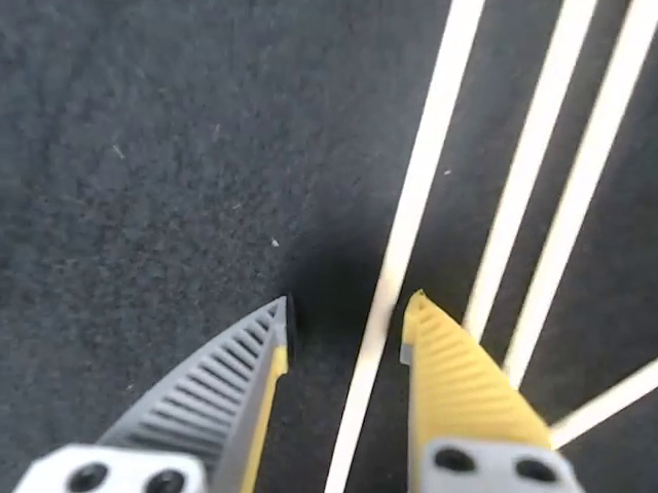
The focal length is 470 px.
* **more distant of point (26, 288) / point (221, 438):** point (26, 288)
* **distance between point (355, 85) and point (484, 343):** 0.076m
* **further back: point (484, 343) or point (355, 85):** point (484, 343)
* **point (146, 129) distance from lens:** 0.101m
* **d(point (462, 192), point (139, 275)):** 0.080m
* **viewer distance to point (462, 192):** 0.109m
